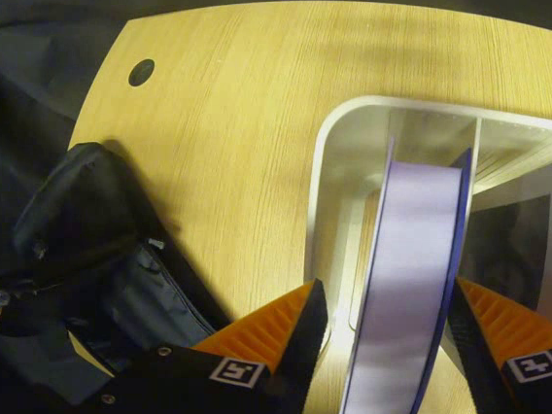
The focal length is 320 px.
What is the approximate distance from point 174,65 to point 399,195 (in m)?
0.47

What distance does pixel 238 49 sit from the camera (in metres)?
0.41

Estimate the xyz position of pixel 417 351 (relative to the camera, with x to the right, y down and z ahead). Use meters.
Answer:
(0.048, 0.066, 0.101)

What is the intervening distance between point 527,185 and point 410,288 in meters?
0.10

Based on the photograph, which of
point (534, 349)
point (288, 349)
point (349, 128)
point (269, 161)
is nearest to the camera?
point (534, 349)

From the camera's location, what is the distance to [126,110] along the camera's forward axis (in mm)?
466

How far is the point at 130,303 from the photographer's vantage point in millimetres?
396

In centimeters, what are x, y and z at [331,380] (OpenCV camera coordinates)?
(4.4, 23.2, 31.5)

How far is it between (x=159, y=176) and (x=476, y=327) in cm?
41.5

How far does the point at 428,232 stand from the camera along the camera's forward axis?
0.335ft

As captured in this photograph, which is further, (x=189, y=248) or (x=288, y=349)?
(x=189, y=248)

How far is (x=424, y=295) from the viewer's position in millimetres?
102

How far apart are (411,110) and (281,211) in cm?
23.1

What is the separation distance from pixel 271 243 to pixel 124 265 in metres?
0.21

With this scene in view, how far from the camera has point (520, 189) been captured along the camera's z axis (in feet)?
0.44

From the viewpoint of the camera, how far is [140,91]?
0.46 m

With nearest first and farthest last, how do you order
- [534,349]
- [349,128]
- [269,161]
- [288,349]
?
[534,349] → [288,349] → [349,128] → [269,161]

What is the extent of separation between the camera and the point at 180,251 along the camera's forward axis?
0.39 meters

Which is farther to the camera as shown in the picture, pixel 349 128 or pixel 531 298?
pixel 349 128

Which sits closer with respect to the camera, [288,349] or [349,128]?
[288,349]

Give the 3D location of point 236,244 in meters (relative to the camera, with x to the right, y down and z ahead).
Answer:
(-0.048, 0.050, 0.370)

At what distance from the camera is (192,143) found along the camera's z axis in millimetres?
406

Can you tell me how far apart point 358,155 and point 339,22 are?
0.918 feet
